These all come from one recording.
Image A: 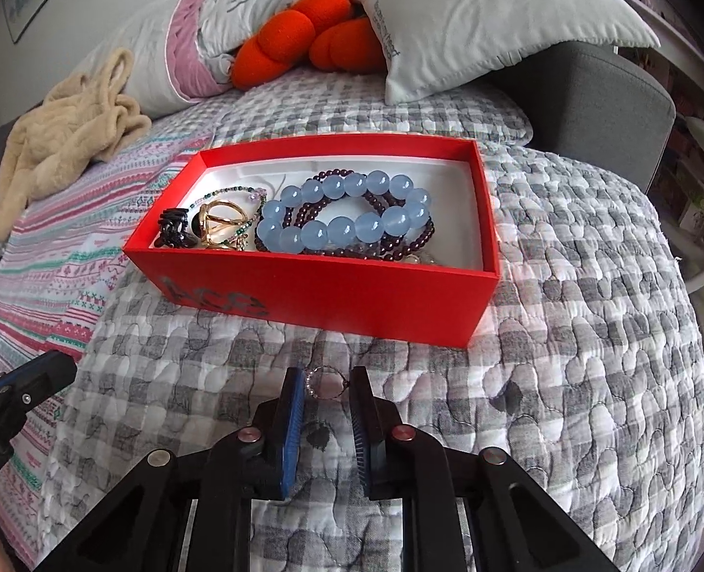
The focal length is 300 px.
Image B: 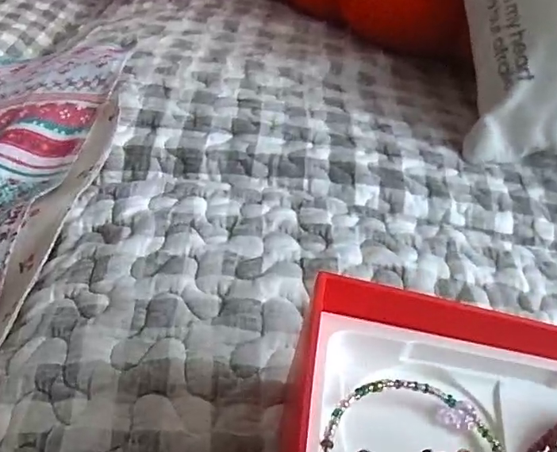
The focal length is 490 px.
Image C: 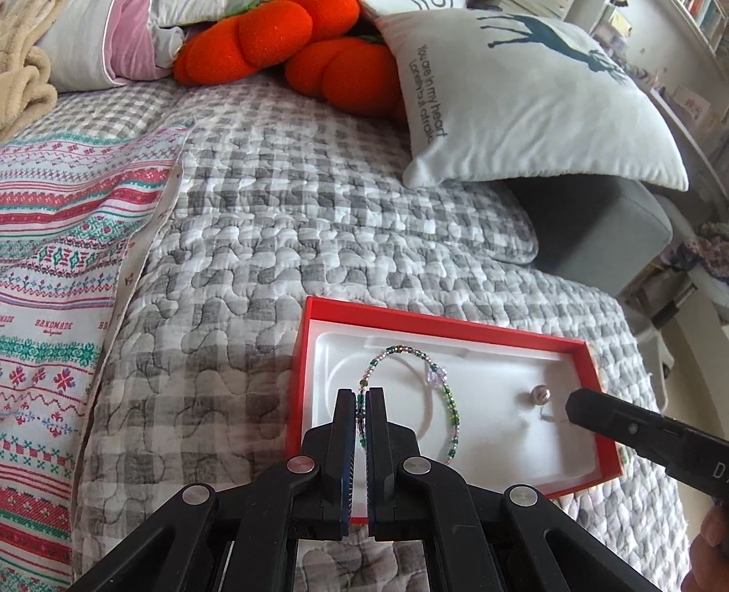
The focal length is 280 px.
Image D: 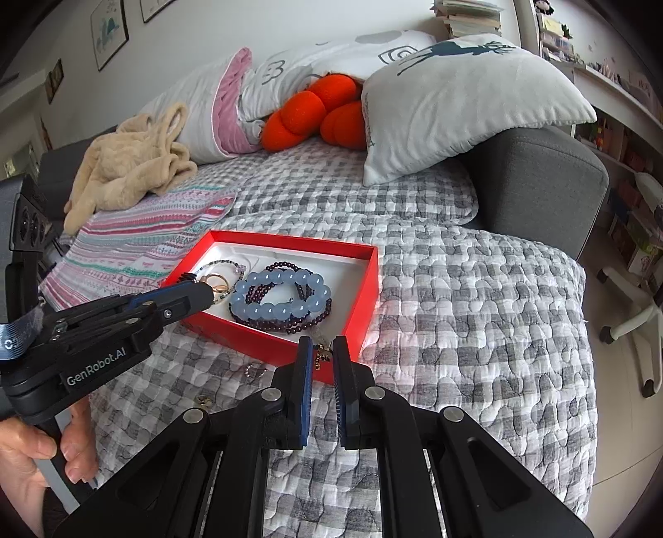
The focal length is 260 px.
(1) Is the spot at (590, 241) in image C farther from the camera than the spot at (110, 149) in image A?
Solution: no
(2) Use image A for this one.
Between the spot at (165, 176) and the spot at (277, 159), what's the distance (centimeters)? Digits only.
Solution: 29
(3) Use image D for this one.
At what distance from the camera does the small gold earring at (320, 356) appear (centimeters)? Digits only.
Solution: 13
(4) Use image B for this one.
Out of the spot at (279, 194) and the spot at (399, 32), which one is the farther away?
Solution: spot at (399, 32)
